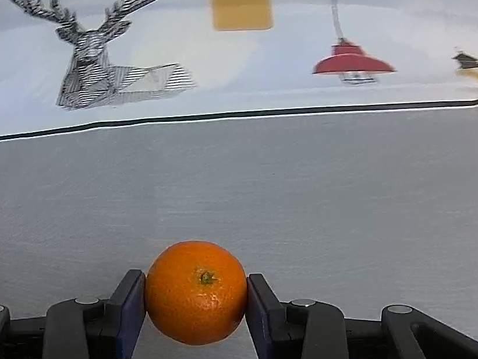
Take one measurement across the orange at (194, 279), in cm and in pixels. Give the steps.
Physical size ≈ 3.4 cm
Edges: (192, 240), (200, 346)
Apparent size = √((200 − 192)² + (346 − 240)²) = 106 px
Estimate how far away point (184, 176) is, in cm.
31.7
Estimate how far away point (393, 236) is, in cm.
27.1
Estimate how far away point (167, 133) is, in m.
0.347
